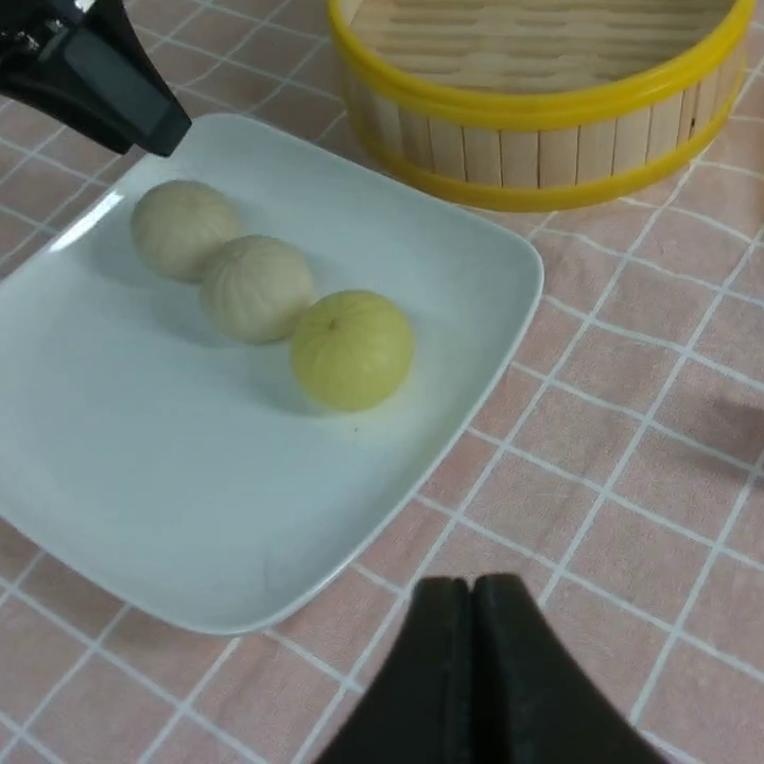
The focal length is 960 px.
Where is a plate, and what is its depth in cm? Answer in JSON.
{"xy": [154, 478], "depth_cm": 42.2}
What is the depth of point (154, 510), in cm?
41.2
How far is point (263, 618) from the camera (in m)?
0.36
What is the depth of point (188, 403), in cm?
44.3
